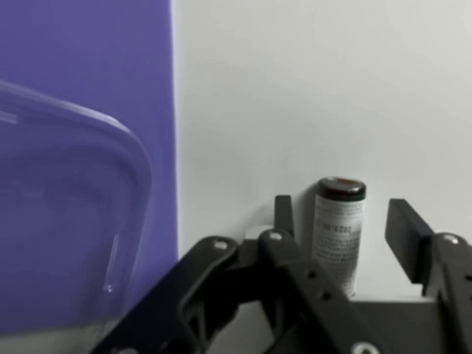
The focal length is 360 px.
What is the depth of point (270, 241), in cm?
12.3
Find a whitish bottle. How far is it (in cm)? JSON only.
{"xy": [338, 230], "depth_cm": 17.0}
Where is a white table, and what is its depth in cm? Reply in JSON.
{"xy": [402, 98], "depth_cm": 19.0}
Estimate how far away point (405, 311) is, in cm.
9.2
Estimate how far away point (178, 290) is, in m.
0.10
